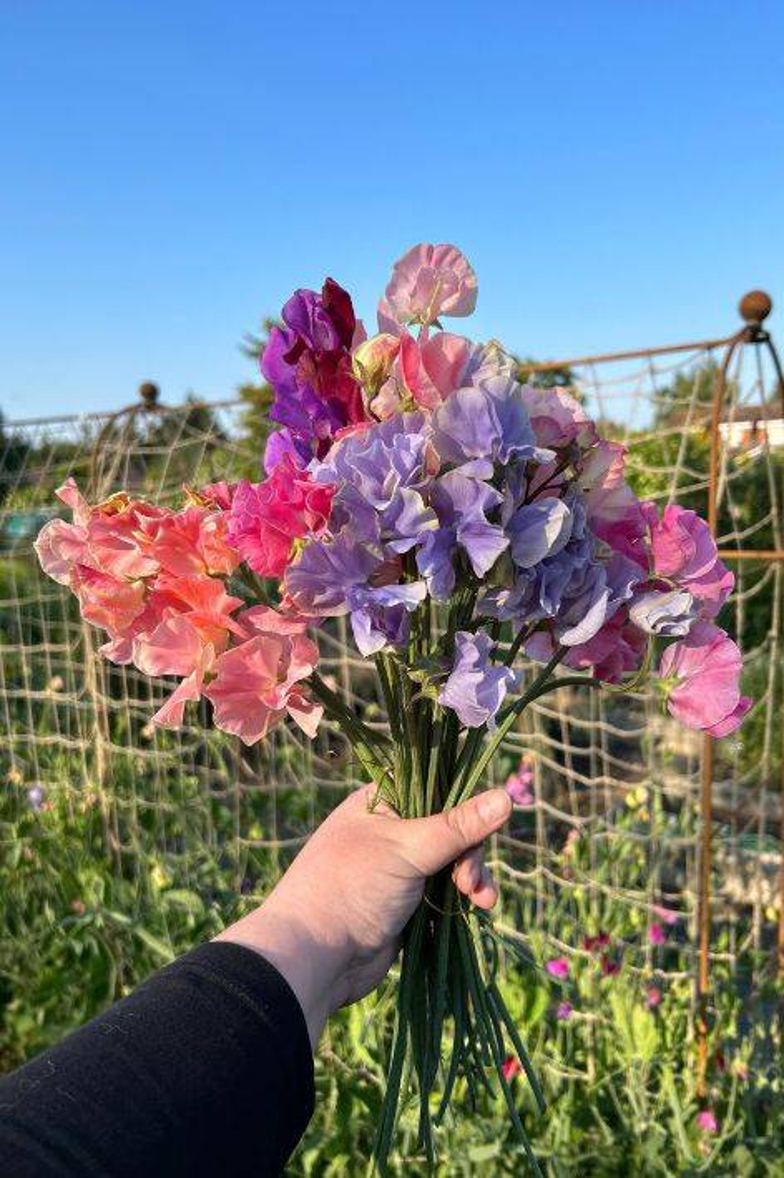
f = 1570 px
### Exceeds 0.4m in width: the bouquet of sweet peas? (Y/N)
N

